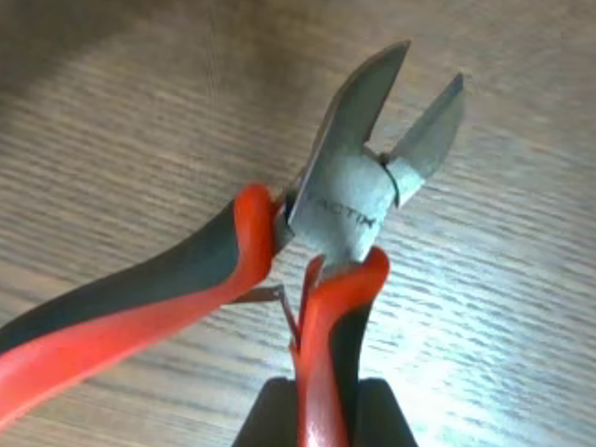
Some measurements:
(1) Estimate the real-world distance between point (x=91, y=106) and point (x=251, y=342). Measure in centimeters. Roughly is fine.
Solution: About 7 centimeters, straight-line.
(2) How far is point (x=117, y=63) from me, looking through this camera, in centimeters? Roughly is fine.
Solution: I'd estimate 13 centimeters.
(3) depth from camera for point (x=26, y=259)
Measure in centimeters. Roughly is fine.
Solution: Looks like 15 centimeters.
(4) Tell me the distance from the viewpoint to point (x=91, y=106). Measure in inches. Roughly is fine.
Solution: Approximately 5 inches.
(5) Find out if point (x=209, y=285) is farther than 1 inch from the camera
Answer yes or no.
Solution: Yes
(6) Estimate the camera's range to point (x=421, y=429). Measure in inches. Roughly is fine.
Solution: Close to 7 inches.
